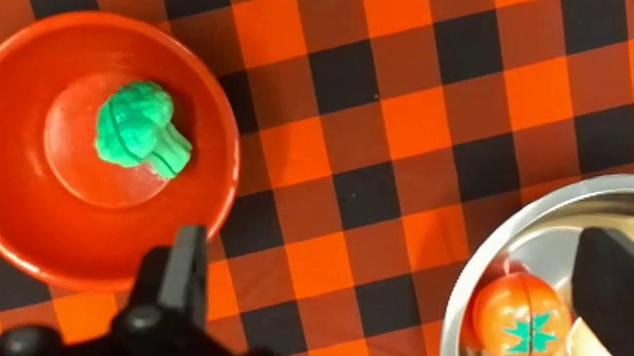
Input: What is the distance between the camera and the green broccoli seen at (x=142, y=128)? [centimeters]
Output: 38.9 centimeters.
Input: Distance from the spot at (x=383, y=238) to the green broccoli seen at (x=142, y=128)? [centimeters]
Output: 17.9 centimeters.
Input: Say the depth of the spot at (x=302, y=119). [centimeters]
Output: 44.0 centimeters.
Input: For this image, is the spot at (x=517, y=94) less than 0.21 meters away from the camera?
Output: No.
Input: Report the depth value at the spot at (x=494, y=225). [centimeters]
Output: 46.6 centimeters.
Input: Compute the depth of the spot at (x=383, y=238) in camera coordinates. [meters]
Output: 0.460 meters.
